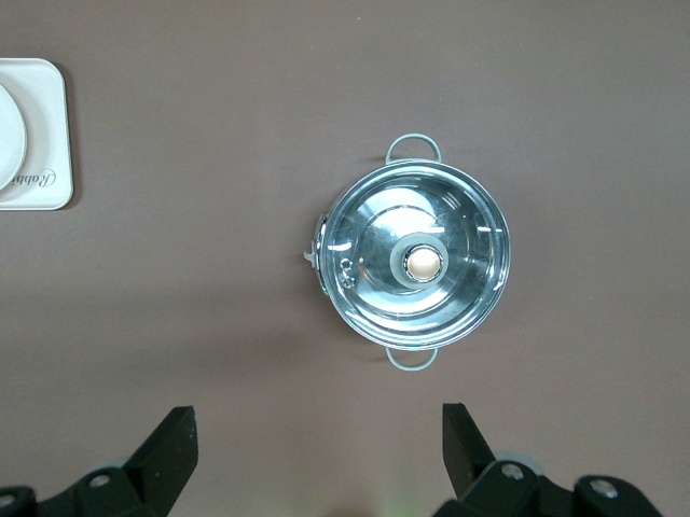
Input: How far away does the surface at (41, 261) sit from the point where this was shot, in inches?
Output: That's 25.6 in.
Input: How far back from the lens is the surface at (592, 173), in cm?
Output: Close to 64.8 cm.
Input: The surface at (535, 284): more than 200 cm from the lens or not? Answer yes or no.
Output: No
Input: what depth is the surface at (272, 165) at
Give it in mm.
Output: Somewhere near 638 mm.
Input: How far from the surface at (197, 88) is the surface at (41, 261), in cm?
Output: Roughly 36.6 cm.
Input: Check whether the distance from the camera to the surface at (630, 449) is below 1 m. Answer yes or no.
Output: Yes
